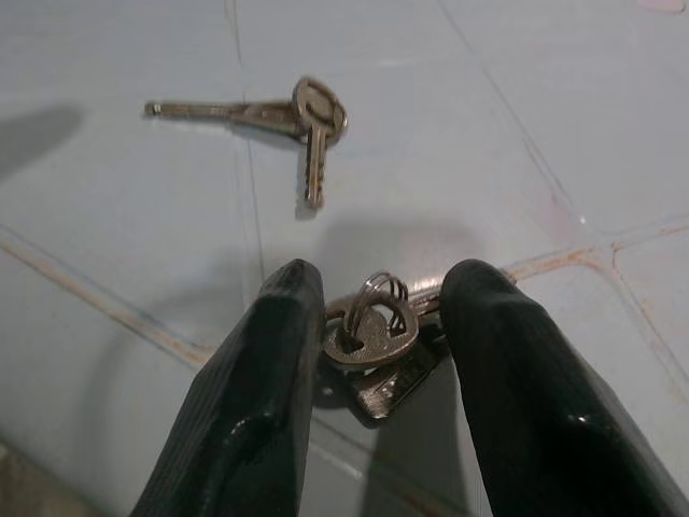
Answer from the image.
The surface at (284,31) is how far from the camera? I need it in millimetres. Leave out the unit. 200
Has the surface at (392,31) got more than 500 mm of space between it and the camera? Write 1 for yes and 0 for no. 0
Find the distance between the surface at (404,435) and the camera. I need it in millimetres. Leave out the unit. 99
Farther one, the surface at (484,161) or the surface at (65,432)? surface at (484,161)
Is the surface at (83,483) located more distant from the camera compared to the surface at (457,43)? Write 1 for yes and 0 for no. 0
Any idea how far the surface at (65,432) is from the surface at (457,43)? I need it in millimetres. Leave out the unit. 220
